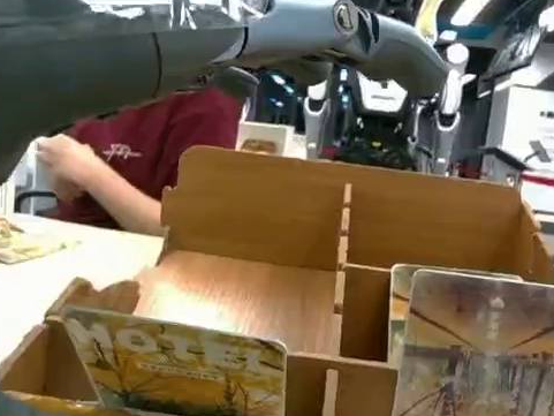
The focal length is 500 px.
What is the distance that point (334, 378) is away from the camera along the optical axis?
0.429 feet

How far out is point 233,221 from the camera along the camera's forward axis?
0.277m

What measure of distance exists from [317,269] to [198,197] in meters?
0.076

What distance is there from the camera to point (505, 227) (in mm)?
243

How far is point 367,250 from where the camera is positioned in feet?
0.859

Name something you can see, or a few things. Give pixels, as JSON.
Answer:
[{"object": "leaning card", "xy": [181, 365]}, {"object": "box", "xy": [266, 212]}]

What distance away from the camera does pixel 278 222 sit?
273 millimetres

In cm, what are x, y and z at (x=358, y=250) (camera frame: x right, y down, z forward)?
(4.4, 2.3, 26.3)

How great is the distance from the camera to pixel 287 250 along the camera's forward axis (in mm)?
274

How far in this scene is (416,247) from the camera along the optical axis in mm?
256

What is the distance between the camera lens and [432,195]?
0.820ft

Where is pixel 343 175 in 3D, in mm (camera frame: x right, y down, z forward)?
(36, -17, 259)
